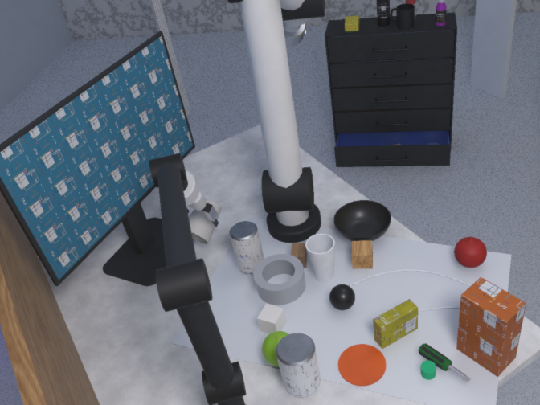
**Question:** Not the pixel distance, the real one: how far is the point at 299,233 from the coaster at 362,365 in m? A rough figure will do.
**Answer:** 0.4 metres

**Question:** Not the pixel distance, the real one: how far is the cylinder at 428,370 from the can at 247,246 in m? A rough figure will do.
**Answer:** 0.5 metres

**Question:** Not the pixel distance, the real one: how far is the point at 2,147 from the bowl at 362,220 in m? A rough figure will do.
**Answer:** 0.8 metres

**Question:** Not the pixel distance, the real one: how far is the point at 87,83 from the point at 407,331 in m? A rough figure will do.
**Answer:** 0.8 metres

**Question:** Not the pixel distance, the real one: how far is the point at 68,206 from the point at 270,340 in m? A rough figure will do.
**Answer:** 0.5 metres

**Question:** Give me the range from the camera to the cylinder at 428,370. Measure in m. A rough figure will do.
**Answer:** Maybe 1.1 metres.

